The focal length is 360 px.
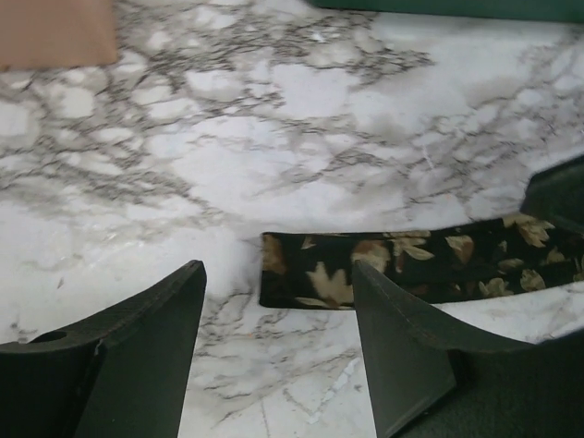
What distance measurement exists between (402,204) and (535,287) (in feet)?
0.390

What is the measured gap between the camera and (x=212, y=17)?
0.256m

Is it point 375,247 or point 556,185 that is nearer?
point 556,185

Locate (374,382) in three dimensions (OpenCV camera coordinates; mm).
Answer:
(26, 51, 111)

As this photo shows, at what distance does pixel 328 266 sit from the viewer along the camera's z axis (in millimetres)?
219

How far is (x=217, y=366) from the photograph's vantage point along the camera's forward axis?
235mm

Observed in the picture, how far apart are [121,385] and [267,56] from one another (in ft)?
0.778

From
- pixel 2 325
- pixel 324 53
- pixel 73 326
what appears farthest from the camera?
pixel 324 53

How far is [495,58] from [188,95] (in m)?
0.239

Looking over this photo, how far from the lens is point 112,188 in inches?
9.30

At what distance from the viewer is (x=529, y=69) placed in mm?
288

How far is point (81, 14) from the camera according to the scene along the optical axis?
19.3 centimetres

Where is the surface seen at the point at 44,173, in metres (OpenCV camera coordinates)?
(-0.159, -0.029, 0.232)

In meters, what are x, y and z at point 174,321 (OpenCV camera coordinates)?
(-0.036, 0.031, 0.110)

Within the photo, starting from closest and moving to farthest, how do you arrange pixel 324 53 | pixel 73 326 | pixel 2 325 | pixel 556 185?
pixel 73 326 → pixel 556 185 → pixel 2 325 → pixel 324 53

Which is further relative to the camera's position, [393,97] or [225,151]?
[393,97]

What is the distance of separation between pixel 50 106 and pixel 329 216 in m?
0.198

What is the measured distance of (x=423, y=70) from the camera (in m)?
0.275

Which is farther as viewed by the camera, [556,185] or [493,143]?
[493,143]

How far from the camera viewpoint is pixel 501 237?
0.258 m

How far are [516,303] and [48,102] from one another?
0.358m

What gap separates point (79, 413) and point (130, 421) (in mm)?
21

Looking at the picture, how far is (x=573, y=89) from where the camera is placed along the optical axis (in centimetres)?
29.2
